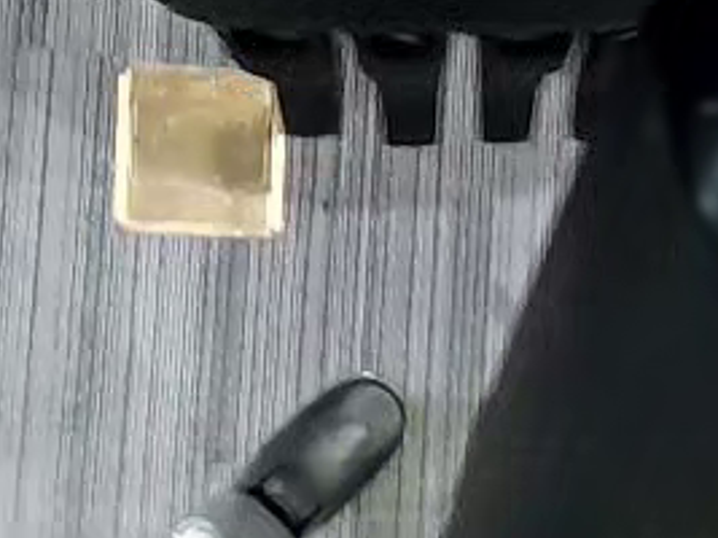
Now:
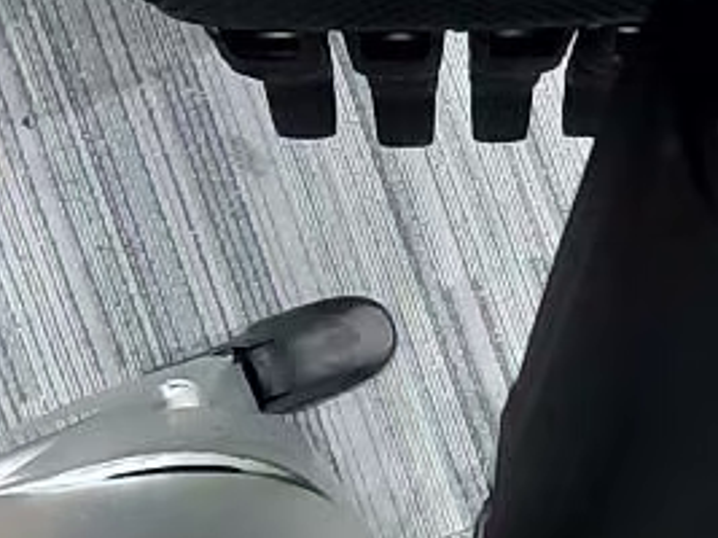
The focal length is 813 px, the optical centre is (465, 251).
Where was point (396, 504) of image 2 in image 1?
out of view
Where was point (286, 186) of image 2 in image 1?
hidden
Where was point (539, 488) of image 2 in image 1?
on the gripper
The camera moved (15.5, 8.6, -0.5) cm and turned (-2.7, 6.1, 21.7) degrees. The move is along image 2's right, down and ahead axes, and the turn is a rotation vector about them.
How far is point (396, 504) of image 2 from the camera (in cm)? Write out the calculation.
Same point in image 1: out of view, so can't triangulate
Depth ≈ 60.9 cm
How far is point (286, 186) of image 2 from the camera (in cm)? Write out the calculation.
Same point in image 1: hidden, so can't triangulate
Depth ≈ 61.3 cm
